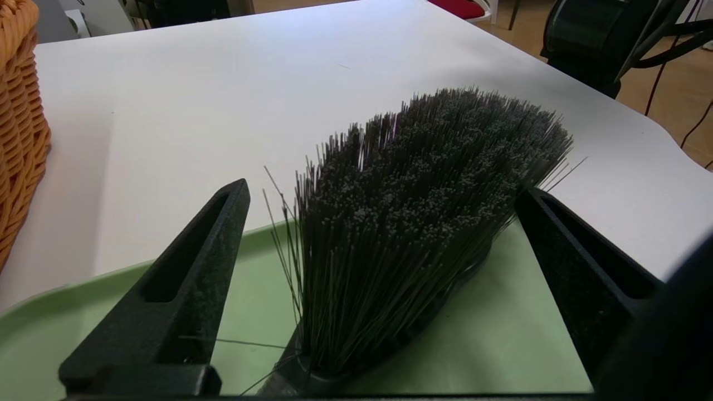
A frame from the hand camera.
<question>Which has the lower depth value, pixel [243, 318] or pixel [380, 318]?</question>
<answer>That would be pixel [380, 318].</answer>
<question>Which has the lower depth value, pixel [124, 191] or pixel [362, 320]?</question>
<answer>That would be pixel [362, 320].</answer>
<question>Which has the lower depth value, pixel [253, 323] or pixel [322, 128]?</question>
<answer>That would be pixel [253, 323].</answer>
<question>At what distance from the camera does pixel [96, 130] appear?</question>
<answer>11.1 in.</answer>
